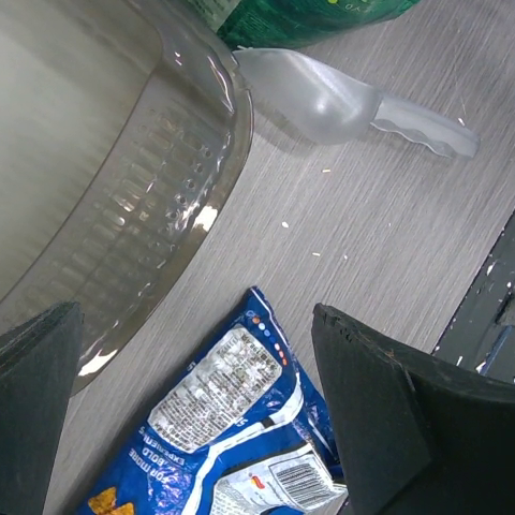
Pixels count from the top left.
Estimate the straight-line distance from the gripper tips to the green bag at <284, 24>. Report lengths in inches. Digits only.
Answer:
7.3
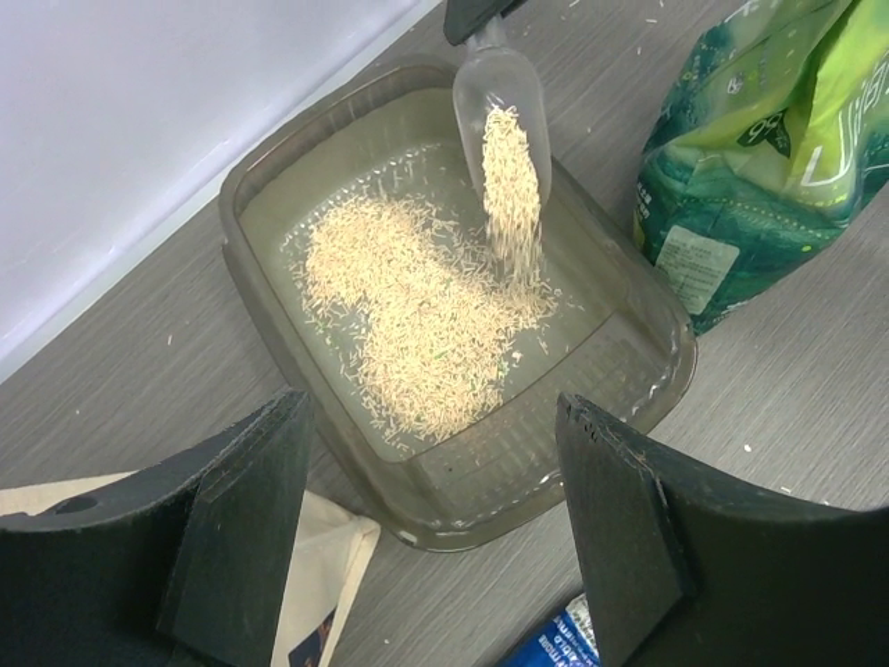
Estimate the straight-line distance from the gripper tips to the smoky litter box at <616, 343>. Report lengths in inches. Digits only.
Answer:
9.8
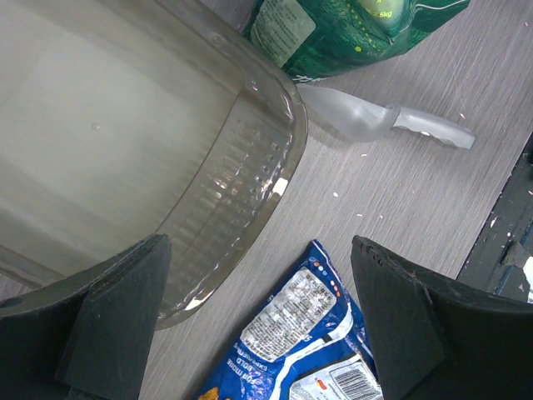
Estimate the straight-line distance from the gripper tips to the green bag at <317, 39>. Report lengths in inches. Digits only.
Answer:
7.9
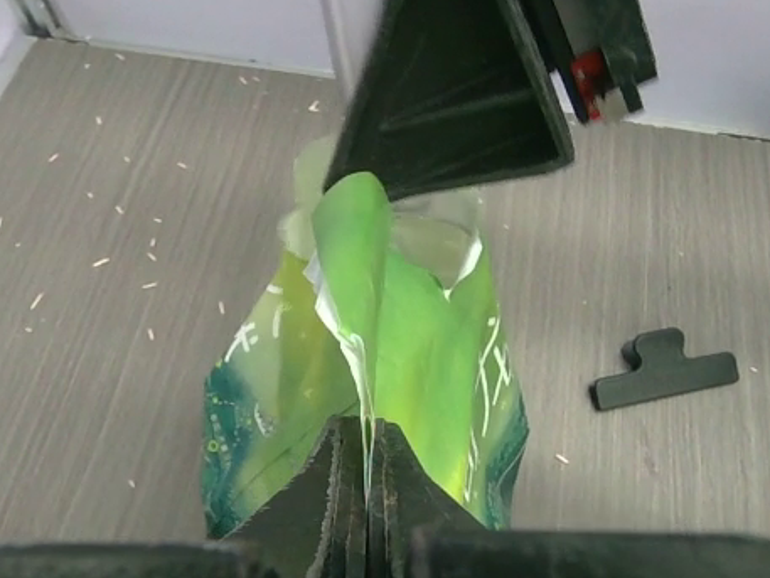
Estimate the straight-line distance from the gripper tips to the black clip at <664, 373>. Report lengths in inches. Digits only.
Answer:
13.7
